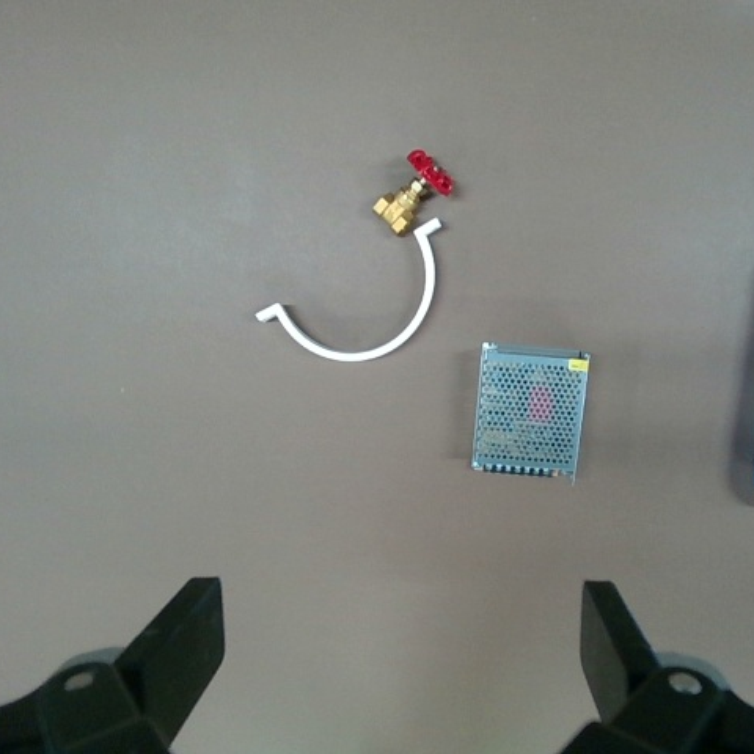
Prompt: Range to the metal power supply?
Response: roughly 58.5 cm

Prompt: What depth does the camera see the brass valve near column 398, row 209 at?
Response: roughly 56.8 cm

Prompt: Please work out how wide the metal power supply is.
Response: roughly 10.4 cm

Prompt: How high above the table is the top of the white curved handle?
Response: roughly 2.4 cm

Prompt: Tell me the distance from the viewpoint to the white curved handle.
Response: roughly 58.6 cm

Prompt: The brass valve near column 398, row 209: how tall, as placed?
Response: roughly 3.8 cm

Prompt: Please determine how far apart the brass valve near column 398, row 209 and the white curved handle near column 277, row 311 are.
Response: roughly 15.1 cm

